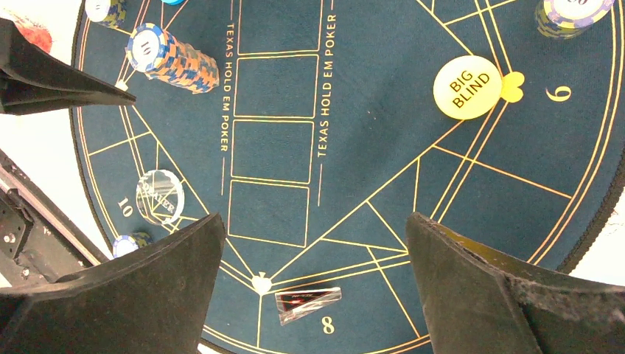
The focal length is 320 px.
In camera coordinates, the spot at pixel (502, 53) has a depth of 0.251 m.
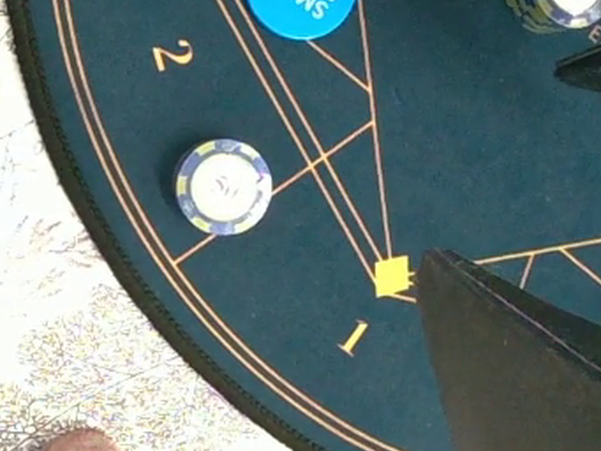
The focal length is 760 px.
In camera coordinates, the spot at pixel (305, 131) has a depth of 0.339 m.
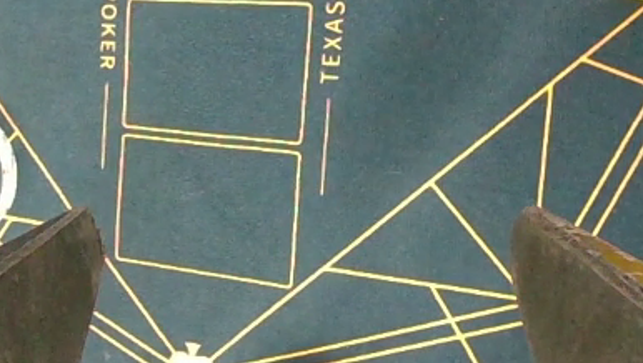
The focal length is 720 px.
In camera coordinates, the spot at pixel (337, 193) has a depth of 0.306 m.
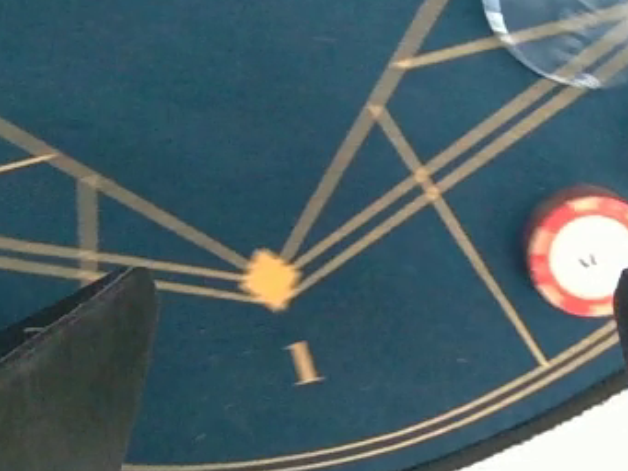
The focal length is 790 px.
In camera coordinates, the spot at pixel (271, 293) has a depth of 0.280 m.
